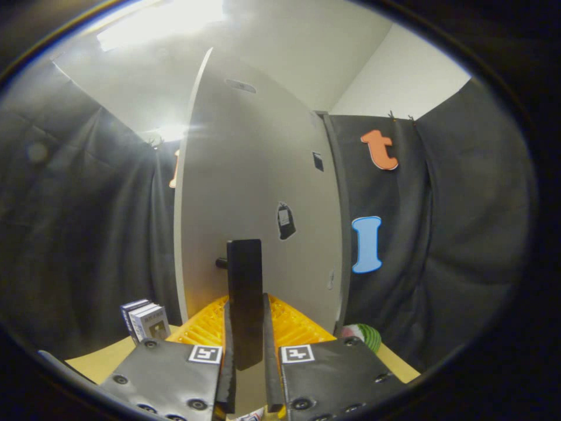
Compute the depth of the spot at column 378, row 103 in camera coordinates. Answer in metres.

I'd say 1.291 metres.

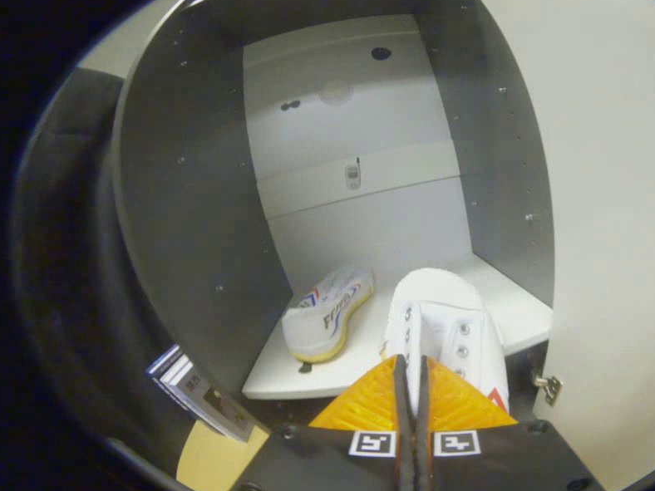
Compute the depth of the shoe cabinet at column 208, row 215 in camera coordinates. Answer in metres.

I'd say 0.299 metres.

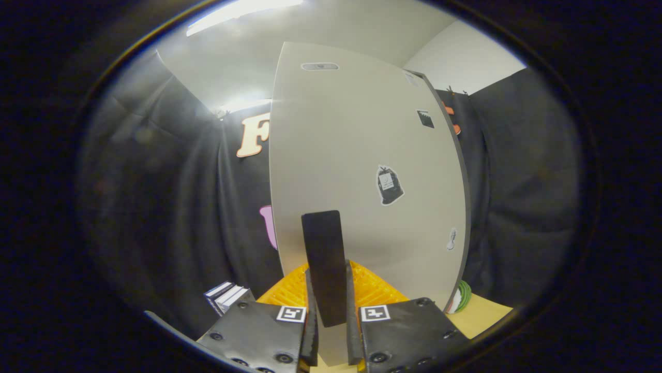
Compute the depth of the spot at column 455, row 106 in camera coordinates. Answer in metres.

I'd say 0.733 metres.

